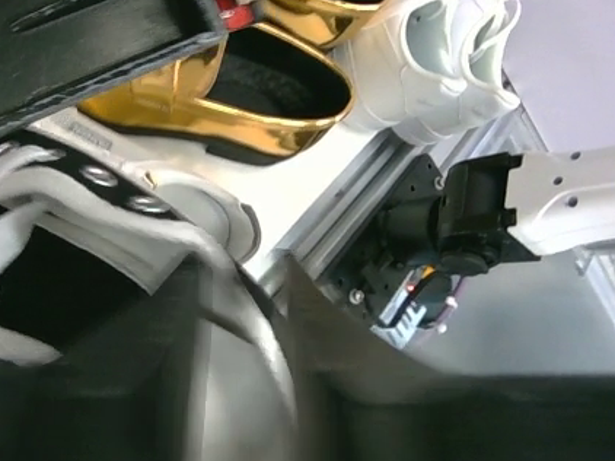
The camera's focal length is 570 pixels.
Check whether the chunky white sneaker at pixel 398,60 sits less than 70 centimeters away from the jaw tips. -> yes
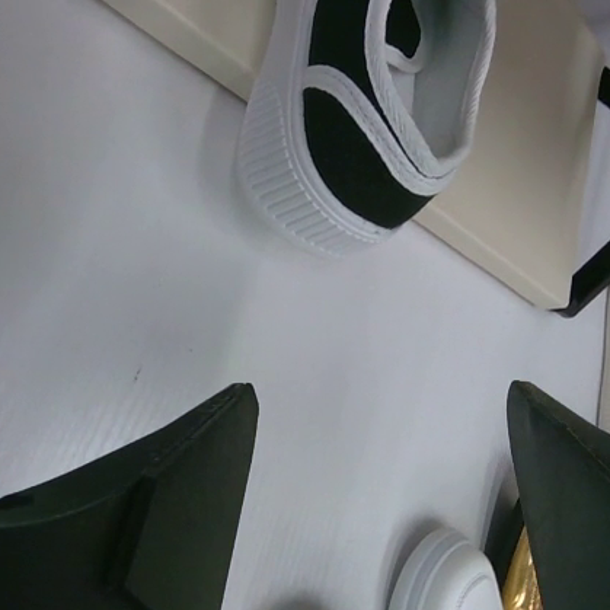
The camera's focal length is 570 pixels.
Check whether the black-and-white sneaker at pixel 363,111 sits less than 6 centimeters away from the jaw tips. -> no
